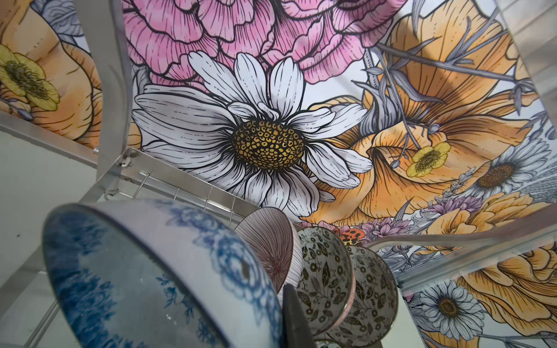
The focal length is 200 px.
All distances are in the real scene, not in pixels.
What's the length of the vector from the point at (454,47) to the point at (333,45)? 135 mm.
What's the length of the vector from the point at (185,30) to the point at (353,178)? 294 mm.
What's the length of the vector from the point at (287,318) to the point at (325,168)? 268 mm.
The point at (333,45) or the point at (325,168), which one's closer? The point at (333,45).
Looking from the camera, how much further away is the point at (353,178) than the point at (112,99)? 168 mm.
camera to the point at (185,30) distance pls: 198 mm.
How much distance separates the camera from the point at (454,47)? 215 mm.
